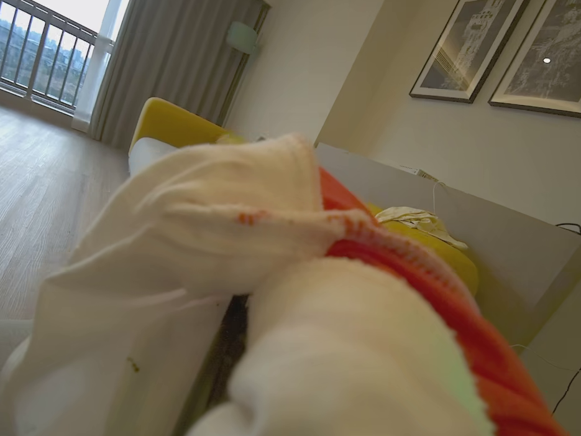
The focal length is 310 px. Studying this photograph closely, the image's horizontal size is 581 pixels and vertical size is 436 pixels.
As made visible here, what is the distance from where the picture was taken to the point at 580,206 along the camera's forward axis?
1.118 metres

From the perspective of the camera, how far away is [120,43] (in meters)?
2.733

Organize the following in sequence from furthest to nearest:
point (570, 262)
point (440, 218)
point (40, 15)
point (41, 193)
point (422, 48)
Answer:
point (40, 15) > point (422, 48) > point (41, 193) > point (440, 218) > point (570, 262)

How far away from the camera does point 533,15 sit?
4.671ft

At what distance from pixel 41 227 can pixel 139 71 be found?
2.358 meters

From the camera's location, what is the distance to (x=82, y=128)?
283.6 centimetres

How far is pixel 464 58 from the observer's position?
165.6 cm

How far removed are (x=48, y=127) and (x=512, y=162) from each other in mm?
3240

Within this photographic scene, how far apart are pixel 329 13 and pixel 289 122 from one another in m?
0.885

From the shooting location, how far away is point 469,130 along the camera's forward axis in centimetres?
153.5

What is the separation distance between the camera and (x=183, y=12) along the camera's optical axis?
9.508 ft

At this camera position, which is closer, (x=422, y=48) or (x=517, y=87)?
(x=517, y=87)

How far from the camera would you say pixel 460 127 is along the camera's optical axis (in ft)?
5.166

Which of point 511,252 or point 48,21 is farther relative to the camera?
point 48,21

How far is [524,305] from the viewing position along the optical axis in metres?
0.887

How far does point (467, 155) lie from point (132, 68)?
296.6cm

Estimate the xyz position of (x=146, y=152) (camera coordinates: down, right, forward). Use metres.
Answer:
(-0.420, -0.924, 1.908)

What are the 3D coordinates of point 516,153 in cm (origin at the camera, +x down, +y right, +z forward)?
(-27.0, 94.3, 134.4)

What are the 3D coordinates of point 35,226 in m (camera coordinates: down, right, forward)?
(0.032, -1.000, 1.124)

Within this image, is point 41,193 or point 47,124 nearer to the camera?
point 41,193

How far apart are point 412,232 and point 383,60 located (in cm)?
152.3

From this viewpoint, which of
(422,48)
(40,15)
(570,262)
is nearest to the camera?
(570,262)

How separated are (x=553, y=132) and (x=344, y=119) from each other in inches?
44.70
